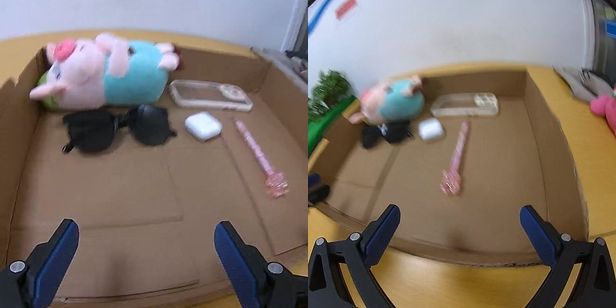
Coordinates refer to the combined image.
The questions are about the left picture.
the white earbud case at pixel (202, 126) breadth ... 4.5 cm
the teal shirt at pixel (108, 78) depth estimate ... 24.9 cm
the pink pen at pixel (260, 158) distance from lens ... 26.9 cm
